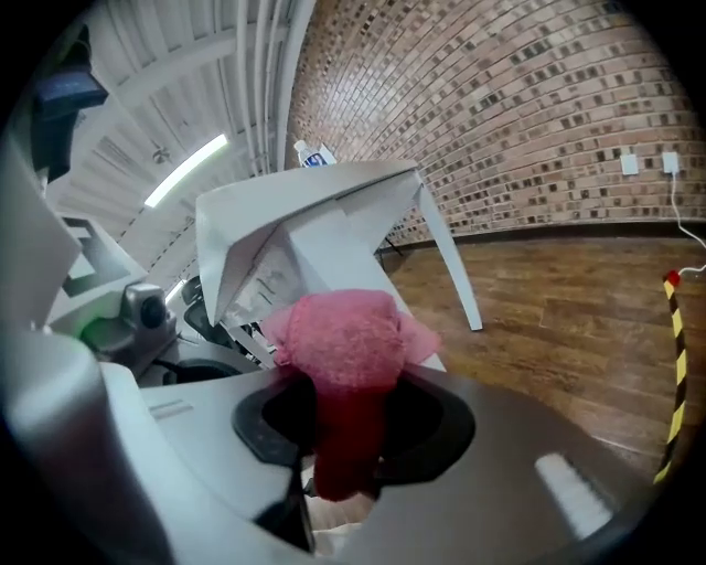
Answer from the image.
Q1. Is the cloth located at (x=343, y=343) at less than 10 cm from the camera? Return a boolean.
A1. true

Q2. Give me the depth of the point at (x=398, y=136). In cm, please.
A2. around 102.7 cm

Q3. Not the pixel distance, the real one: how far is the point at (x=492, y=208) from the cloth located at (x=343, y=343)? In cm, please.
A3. around 133.6 cm

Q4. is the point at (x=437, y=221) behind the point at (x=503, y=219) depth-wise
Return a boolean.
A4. false

